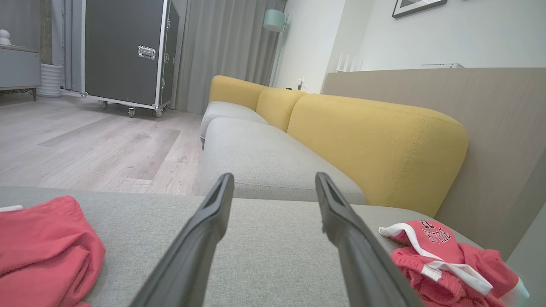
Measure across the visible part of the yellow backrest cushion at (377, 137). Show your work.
True span ≈ 41.5 cm
Endpoints: (366, 197), (384, 102)
Span in pixels = √((384 − 366)² + (197 − 102)²) = 97 px
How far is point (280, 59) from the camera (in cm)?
313.9
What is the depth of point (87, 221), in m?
0.25
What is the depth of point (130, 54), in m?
1.98
